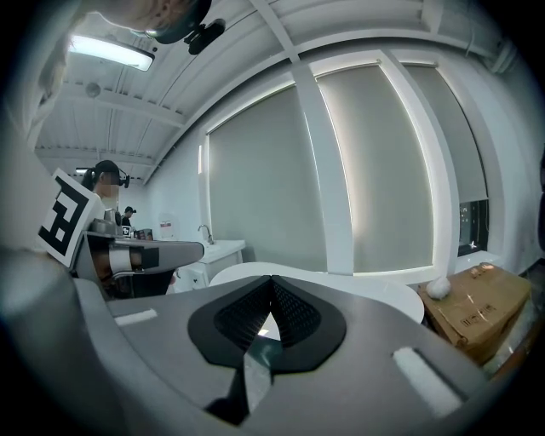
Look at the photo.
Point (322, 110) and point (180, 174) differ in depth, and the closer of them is point (322, 110).
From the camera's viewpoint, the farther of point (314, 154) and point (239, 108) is point (239, 108).
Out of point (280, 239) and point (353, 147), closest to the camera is point (353, 147).
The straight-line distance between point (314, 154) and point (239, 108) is 1.28 meters.
